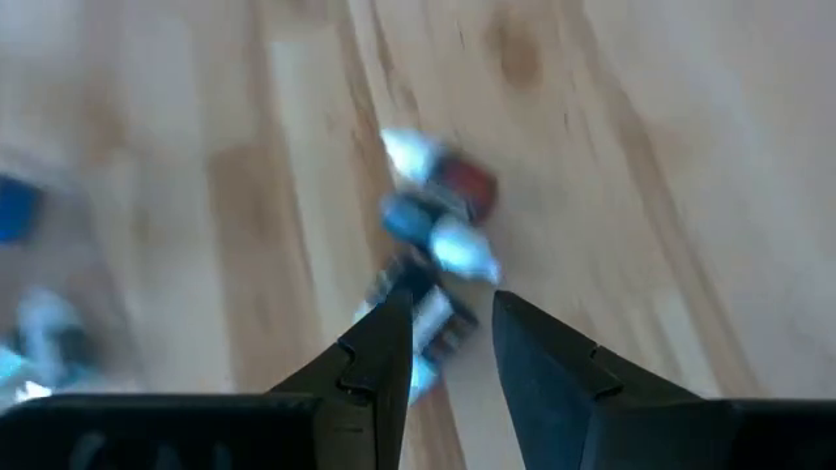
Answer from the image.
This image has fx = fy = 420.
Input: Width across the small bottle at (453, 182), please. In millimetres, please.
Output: roughly 19 mm
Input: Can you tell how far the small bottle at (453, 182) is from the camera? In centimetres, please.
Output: roughly 16.0 cm
